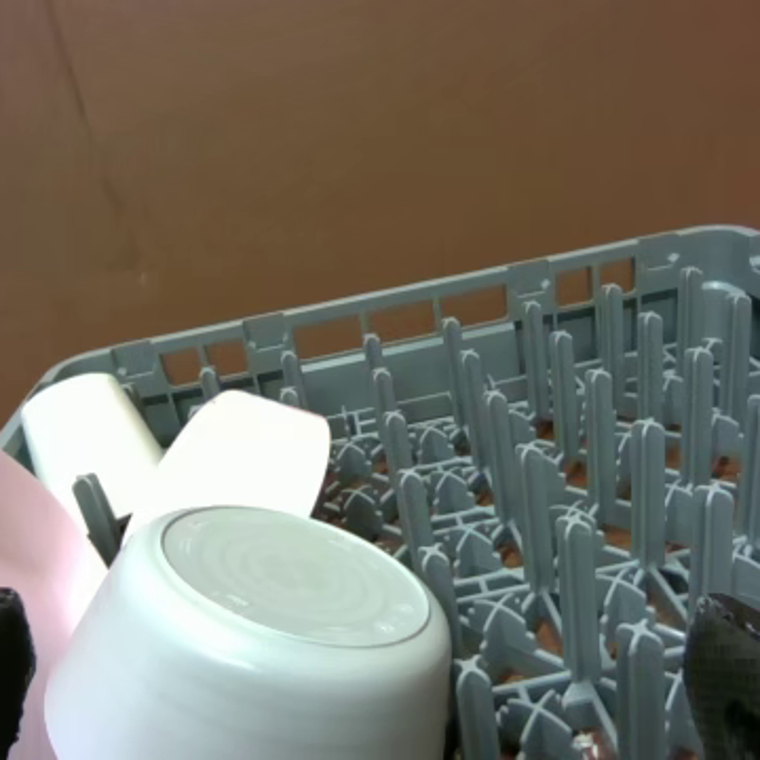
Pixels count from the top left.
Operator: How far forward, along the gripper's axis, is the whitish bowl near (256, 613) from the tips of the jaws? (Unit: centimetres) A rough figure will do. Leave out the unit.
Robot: 6
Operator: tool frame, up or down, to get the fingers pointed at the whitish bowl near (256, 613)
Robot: down
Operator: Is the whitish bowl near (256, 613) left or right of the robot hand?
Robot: left
